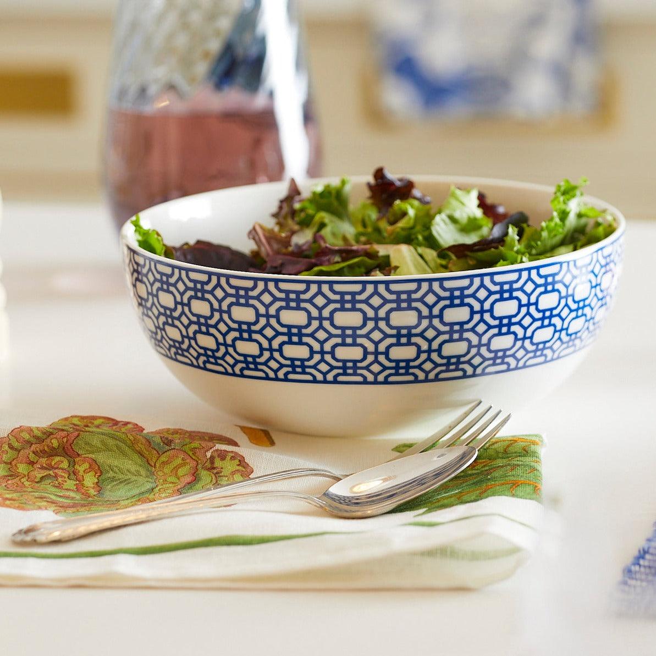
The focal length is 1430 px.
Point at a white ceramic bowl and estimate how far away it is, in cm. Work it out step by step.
Location: (365, 321)
Endpoints: (141, 318), (597, 325)
Size in pixels = sqrt((597 - 141)^2 + (325 - 318)^2) = 456 px
Real size ≈ 19.2 cm
Depth = focal length * real size / size in pixels = 1430 * 19.2 / 456 = 60.2 cm
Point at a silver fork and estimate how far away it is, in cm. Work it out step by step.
Location: (326, 500)
Endpoints: (16, 539), (503, 425)
Size in pixels = sqrt((503 - 16)^2 + (539 - 425)^2) = 500 px
Real size ≈ 19.5 cm
Depth = focal length * real size / size in pixels = 1430 * 19.5 / 500 = 55.8 cm
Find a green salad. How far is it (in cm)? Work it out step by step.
Location: (397, 233)
Endpoints: (138, 243), (614, 223)
Size in pixels = sqrt((614 - 138)^2 + (243 - 223)^2) = 476 px
Real size ≈ 23.2 cm
Depth = focal length * real size / size in pixels = 1430 * 23.2 / 476 = 69.7 cm
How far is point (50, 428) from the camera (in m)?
0.62
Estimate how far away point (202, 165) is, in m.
0.85
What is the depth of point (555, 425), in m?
0.66
